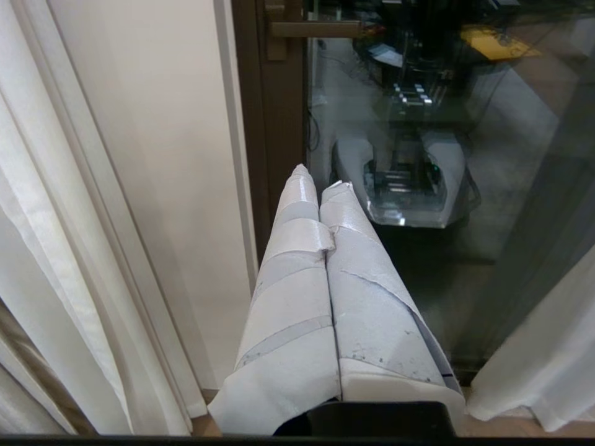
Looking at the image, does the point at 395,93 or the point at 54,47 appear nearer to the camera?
the point at 54,47

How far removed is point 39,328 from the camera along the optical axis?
57.5 centimetres

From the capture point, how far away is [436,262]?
906 millimetres

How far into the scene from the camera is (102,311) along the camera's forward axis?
60.5 cm

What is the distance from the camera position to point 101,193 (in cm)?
58.3

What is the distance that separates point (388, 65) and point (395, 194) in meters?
0.25

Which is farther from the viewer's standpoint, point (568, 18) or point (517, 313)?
point (517, 313)

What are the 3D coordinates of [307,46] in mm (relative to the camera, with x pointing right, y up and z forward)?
(15, 256, 586)

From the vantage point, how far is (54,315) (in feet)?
1.92

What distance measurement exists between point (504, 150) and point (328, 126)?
12.29 inches

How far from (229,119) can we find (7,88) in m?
0.26

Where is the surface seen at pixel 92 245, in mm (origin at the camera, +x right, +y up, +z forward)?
(-282, -31, 540)

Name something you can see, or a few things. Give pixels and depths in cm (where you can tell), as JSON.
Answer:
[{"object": "brown door handle", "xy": [313, 28], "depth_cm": 53.9}, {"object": "plain pale wall strip", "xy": [165, 154], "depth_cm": 60.5}, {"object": "balcony door", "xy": [277, 118], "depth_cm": 65.0}, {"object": "glass", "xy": [506, 154]}, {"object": "thick cream curtains", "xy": [4, 204], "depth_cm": 46.2}]

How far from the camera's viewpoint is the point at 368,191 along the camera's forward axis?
0.77m

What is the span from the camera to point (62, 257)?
0.52m

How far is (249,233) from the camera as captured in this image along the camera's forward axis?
718 mm

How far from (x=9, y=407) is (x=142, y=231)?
40.1 cm

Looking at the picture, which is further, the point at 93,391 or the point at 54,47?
the point at 93,391
